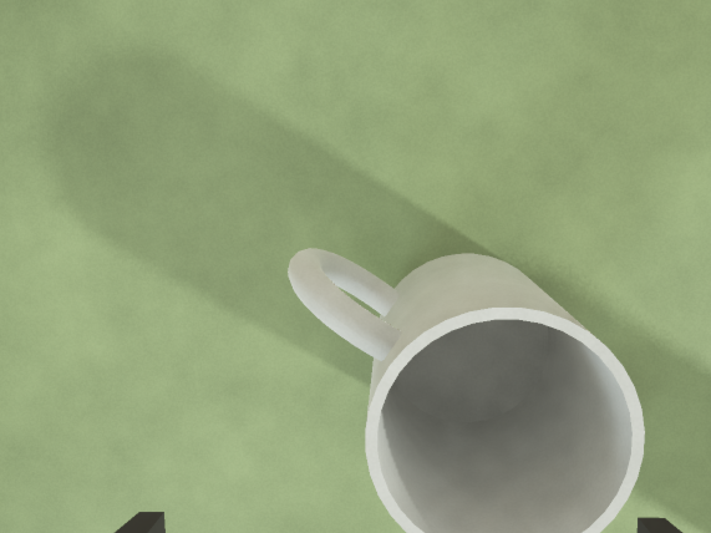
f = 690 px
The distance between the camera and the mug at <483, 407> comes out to 26.9 cm.
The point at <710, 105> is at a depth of 25.1 cm.
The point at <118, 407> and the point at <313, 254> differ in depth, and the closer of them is the point at <313, 254>.
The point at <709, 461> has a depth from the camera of 27.1 cm.
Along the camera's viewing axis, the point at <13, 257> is 27.5 cm out.
